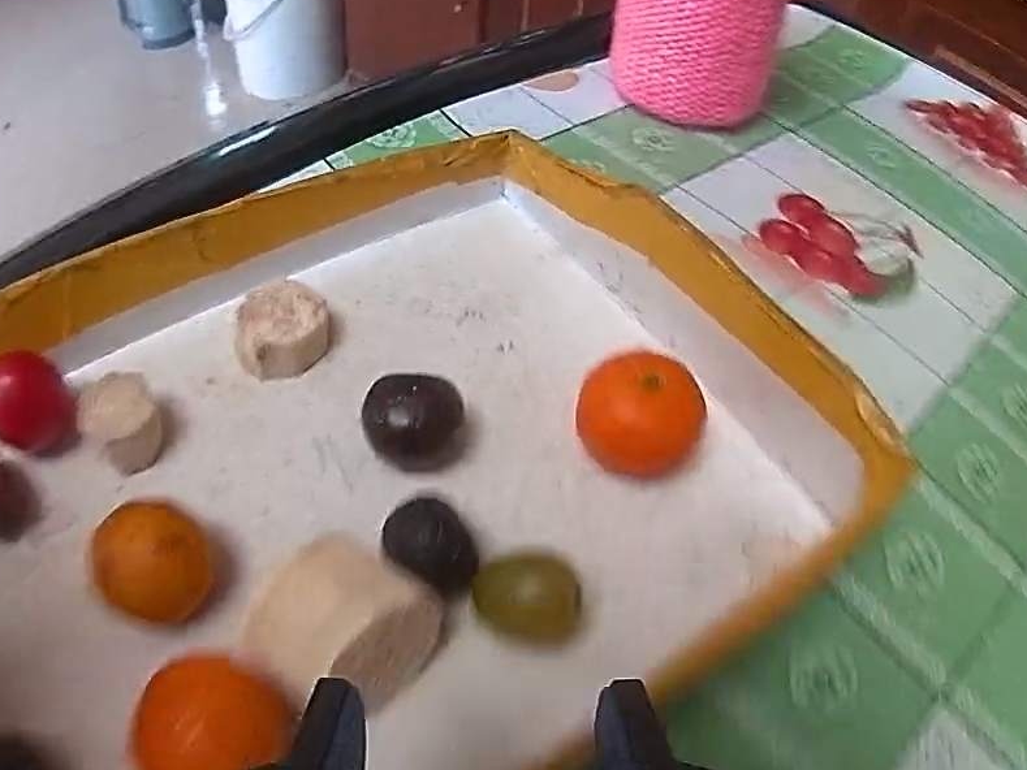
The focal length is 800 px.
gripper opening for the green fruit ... 2.7 cm
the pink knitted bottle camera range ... 27.5 cm
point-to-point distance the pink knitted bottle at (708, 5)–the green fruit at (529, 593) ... 25.7 cm
